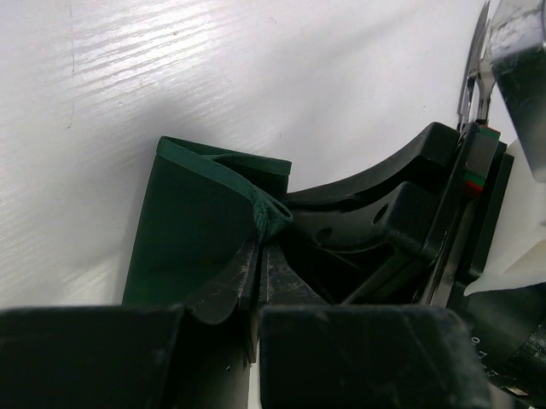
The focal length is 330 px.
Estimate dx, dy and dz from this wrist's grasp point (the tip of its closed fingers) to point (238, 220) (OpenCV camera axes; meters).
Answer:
(-0.012, -0.011, 0.008)

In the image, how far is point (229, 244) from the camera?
16.0 cm

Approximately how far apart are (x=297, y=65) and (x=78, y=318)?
8.28 inches

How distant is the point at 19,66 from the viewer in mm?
134

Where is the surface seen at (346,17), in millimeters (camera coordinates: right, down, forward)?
(49, -133, 229)

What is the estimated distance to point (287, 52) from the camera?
206 mm

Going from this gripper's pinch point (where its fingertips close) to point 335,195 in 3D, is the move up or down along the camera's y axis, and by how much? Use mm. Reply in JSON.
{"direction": "up", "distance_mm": 22}

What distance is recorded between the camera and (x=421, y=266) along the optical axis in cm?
9.5

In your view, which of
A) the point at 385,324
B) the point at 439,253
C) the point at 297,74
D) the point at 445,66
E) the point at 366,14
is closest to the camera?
the point at 385,324

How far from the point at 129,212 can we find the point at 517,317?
0.561 ft

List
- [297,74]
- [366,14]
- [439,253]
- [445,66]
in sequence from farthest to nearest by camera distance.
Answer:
[445,66], [366,14], [297,74], [439,253]

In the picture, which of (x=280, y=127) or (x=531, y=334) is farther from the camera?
(x=280, y=127)

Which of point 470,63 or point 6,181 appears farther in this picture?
point 470,63

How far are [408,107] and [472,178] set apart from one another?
8.26 inches

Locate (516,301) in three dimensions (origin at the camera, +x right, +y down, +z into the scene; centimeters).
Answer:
(8.0, 3.0, 10.9)

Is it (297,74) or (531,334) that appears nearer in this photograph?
(531,334)

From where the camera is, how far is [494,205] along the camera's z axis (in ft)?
0.341

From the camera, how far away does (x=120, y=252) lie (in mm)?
173

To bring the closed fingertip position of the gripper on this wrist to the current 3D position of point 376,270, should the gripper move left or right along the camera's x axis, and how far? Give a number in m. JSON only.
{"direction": "right", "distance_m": 0.039}

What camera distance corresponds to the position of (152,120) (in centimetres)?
16.8

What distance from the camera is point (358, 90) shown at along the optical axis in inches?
9.87

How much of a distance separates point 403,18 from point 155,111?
0.214 metres

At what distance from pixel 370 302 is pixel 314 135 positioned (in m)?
0.141

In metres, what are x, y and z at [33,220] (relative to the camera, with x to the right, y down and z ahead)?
(-0.108, 0.005, 0.148)

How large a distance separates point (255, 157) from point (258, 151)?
0.016 metres

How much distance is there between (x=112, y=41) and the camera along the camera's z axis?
0.151m

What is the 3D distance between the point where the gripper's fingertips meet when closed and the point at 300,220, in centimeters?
2.1
